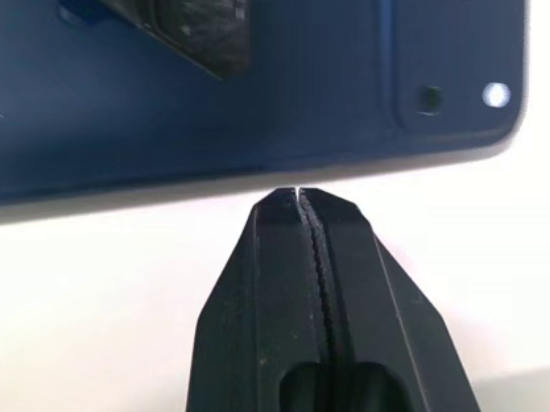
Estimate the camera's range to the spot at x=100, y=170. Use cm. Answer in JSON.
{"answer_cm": 10.1}
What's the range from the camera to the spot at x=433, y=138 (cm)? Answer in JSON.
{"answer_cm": 13.2}
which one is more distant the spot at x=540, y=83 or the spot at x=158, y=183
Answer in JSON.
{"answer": "spot at x=540, y=83"}
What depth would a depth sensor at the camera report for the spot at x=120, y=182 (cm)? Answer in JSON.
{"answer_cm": 10.2}
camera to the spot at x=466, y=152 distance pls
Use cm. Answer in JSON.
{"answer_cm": 14.1}
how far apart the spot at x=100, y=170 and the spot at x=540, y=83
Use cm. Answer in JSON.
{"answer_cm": 13.0}
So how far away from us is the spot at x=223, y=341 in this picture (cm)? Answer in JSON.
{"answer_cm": 6.3}
